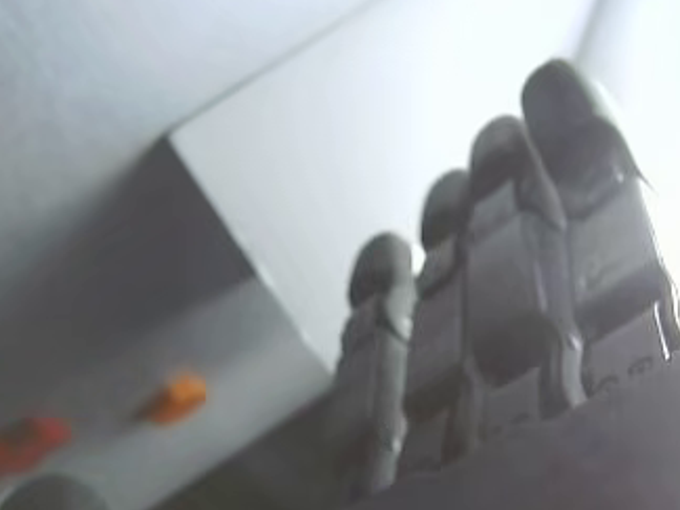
How far back from the lens is the spot at pixel [471, 57]? No need to be exact. Say it as you would aloud.
twenty-nine centimetres
Find the distance between the spot at pixel [343, 150] and the camera. No need to be exact. Say it as you would aloud.
twenty-eight centimetres
Judge whether the spot at pixel [246, 116] lies more than 61 centimetres away from the camera. True or false?
false
